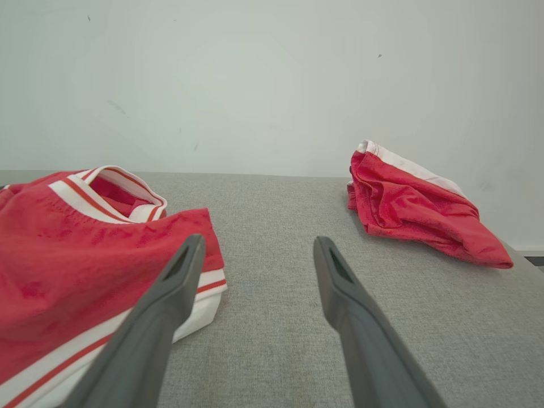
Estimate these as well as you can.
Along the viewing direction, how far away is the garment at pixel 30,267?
12.9 cm
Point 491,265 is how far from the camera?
28.4 cm
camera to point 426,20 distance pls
54.6 cm
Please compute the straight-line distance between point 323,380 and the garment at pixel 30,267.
17.9 cm
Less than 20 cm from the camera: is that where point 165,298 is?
Yes
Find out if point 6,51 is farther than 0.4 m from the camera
Yes
